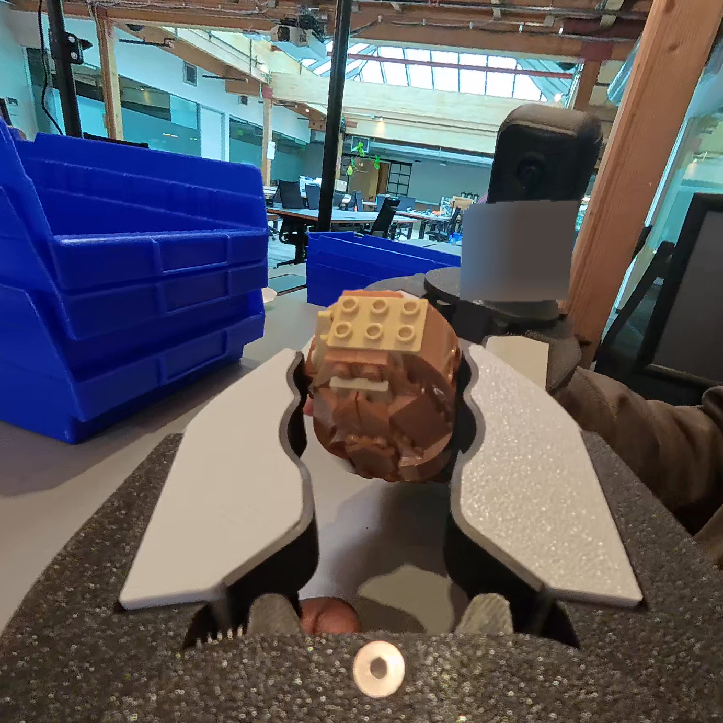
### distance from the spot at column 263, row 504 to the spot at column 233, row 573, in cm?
1.3 centimeters

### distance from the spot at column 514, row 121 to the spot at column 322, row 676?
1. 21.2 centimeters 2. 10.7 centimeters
1.

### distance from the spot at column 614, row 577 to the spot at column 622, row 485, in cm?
2.1 centimeters

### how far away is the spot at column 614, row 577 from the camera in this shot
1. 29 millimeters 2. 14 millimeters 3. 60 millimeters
3.

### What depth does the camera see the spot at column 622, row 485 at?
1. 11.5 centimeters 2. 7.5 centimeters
2.

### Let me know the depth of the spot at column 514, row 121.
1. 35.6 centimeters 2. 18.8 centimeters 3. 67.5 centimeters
2.

